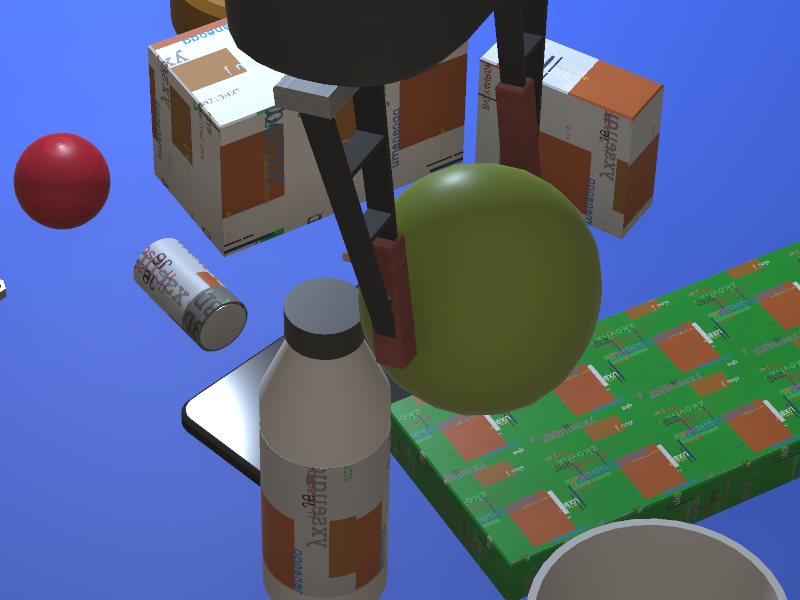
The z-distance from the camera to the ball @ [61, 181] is 129 cm.
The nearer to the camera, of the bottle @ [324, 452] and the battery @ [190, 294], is the bottle.
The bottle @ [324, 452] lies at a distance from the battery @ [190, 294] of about 19 cm.
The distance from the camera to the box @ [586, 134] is 129 cm.
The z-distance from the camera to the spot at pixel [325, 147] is 68 cm.
